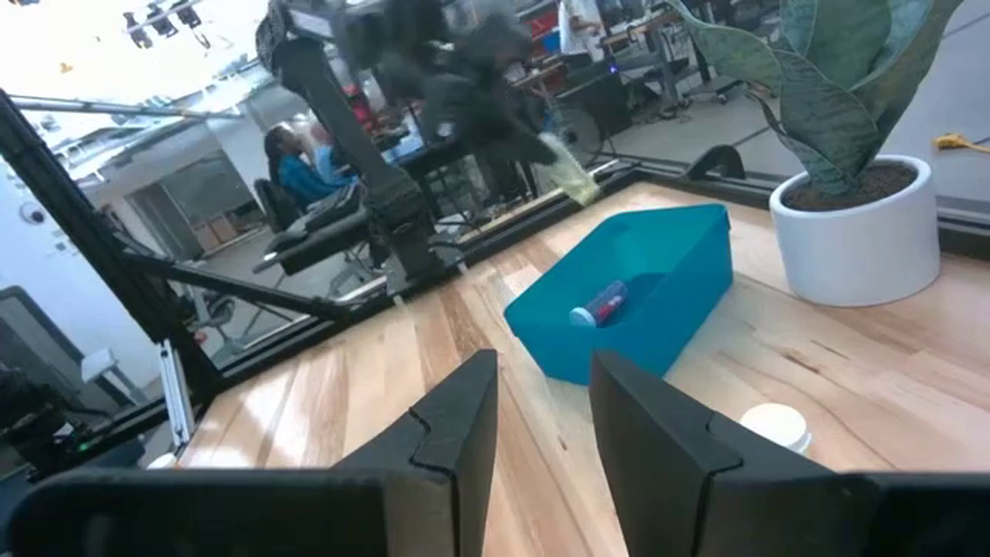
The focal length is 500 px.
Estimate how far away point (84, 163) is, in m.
3.291
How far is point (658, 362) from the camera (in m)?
0.361
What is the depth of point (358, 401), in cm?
54.4
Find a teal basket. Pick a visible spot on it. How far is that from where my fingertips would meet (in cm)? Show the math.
Where the fingertips would meet: at (545, 366), depth ≈ 10.9 cm
Teal basket: at (658, 249), depth ≈ 48.6 cm
Forward = object depth − fingertip depth = 48.6 − 10.9 = 37.7 cm
Right of the fingertips ≈ 14.6 cm
Down from the fingertips ≈ -4.9 cm
Total distance = √(forward² + right² + down²) = √(37.7² + 14.6² + (-4.9)²) = 40.7 cm
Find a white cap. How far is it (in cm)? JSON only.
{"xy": [771, 420], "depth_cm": 22.6}
